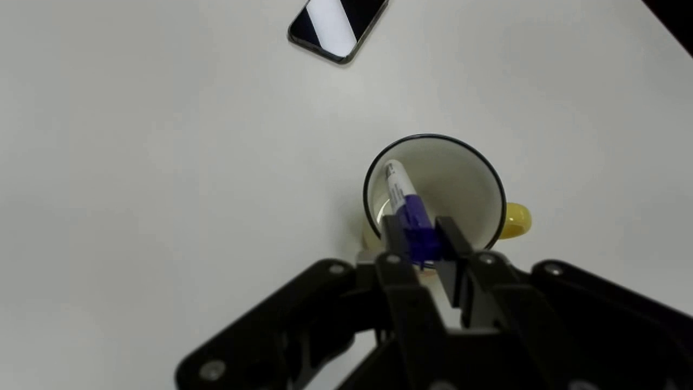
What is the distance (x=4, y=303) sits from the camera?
0.319 meters

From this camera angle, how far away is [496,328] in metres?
0.103

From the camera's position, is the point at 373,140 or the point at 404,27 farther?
the point at 404,27

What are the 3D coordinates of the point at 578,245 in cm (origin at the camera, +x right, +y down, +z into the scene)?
(20.0, 4.2, 34.6)

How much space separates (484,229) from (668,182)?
10.11 inches

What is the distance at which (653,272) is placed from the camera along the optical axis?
0.340m

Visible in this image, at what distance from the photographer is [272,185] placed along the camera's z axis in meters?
0.358

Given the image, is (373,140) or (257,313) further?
(373,140)

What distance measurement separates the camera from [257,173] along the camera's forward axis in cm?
36.1

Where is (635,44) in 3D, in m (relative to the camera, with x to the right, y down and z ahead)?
(0.302, -0.161, 0.420)

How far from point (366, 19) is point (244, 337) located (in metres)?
0.393

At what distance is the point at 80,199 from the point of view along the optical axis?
349 millimetres

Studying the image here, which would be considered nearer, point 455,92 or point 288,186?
point 288,186

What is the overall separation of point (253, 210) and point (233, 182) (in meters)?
0.033

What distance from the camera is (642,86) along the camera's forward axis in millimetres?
402

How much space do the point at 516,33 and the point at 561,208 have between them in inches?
7.70

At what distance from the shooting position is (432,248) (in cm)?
15.7

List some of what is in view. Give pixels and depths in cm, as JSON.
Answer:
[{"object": "pen", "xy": [401, 187], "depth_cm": 19.8}, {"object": "cup", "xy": [471, 184], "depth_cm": 24.7}]
